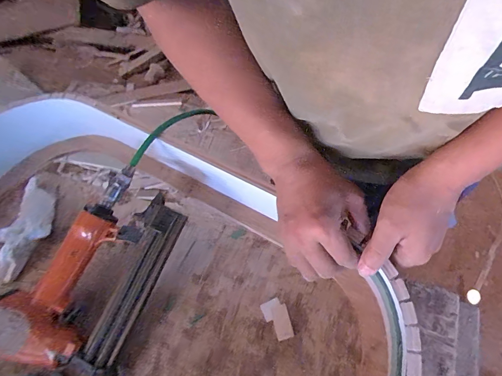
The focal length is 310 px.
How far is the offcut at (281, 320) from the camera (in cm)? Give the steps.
Edges: (277, 304), (287, 339)
Physical span ≈ 4.7 cm
Apparent span = √((287 − 277)² + (339 − 304)²) = 36 px
Distance = focal length × physical span / apparent span = 310 × 4.7 / 36 = 40.5 cm
